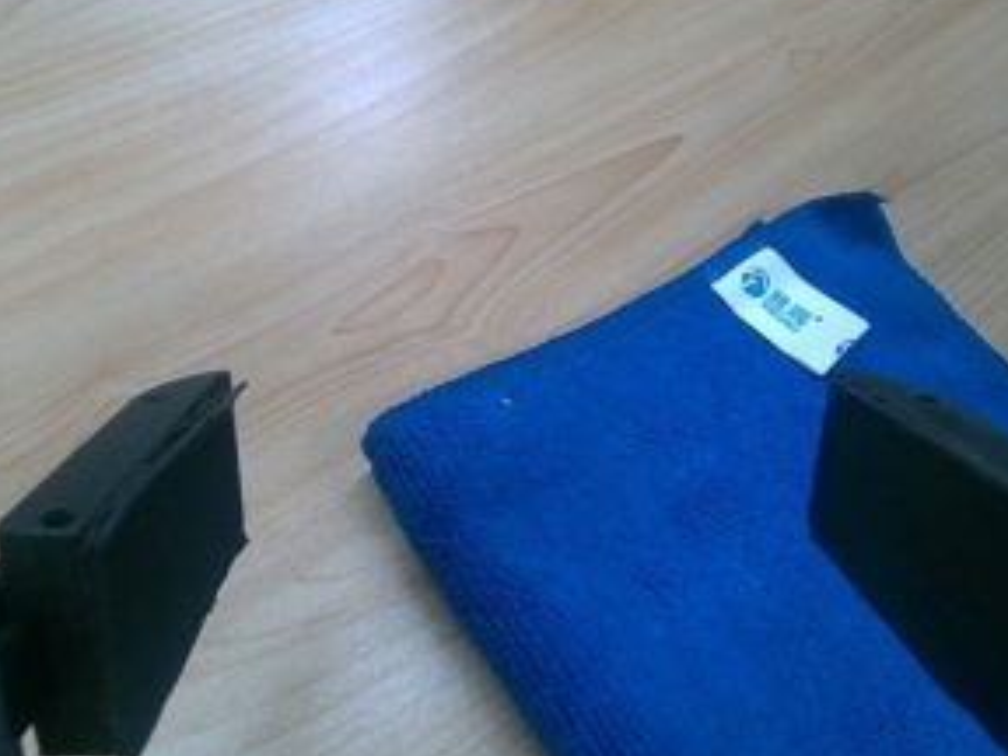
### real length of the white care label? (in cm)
3.4 cm

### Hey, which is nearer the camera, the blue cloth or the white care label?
the blue cloth

